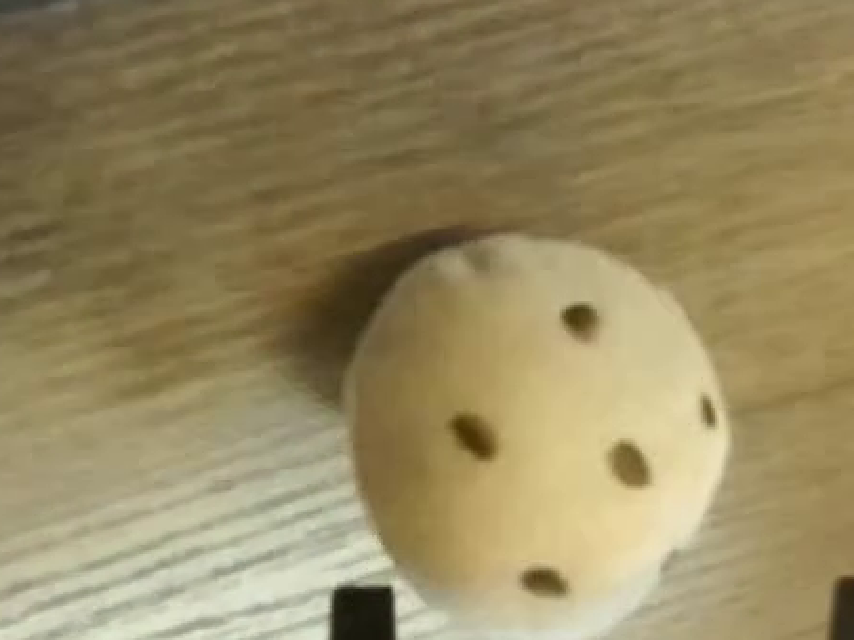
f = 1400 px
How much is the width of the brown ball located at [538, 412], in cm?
4.4 centimetres.
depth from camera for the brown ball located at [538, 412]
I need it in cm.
15.1 centimetres.
